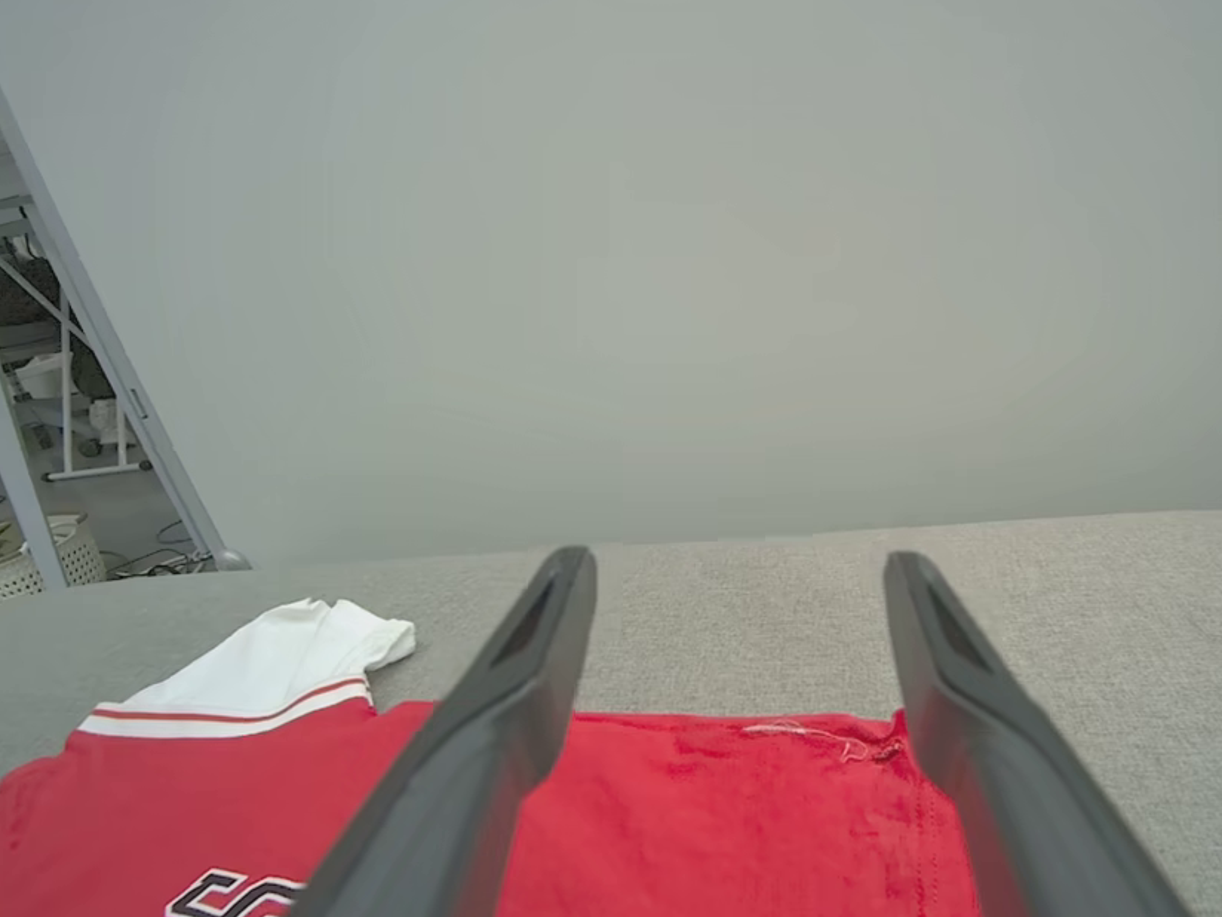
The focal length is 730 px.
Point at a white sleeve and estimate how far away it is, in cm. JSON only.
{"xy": [312, 644], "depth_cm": 40.4}
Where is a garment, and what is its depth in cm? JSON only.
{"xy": [740, 894], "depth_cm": 24.6}
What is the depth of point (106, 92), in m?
0.632
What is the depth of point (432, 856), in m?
0.065
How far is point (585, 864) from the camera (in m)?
0.262
